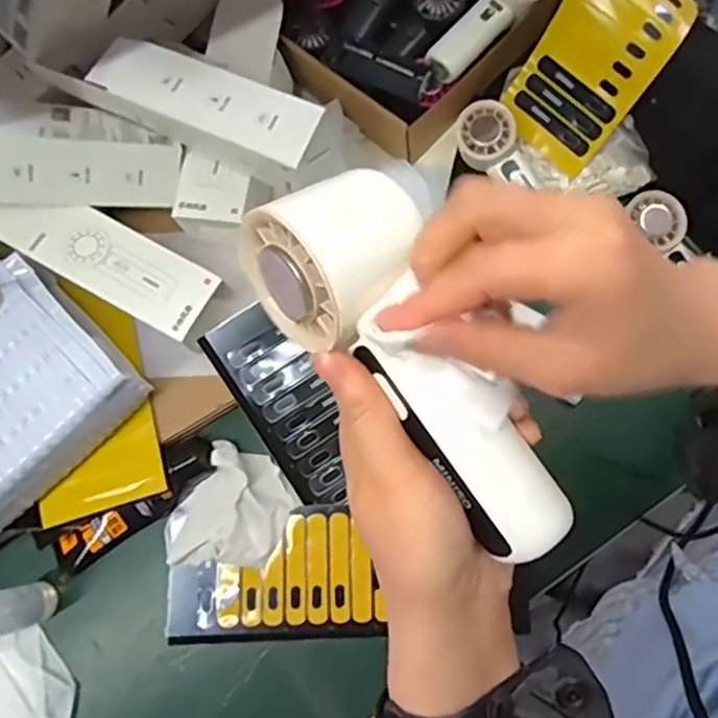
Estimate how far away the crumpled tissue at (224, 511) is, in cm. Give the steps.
Edge pixels: (178, 504), (300, 504)
True size ≈ 10.9 cm
Size in the image = 300 − 178 = 122 px
Focal length ≈ 670 px
Distance = focal length × true size / size in the image = 670 × 10.9 / 122 = 59.9 cm
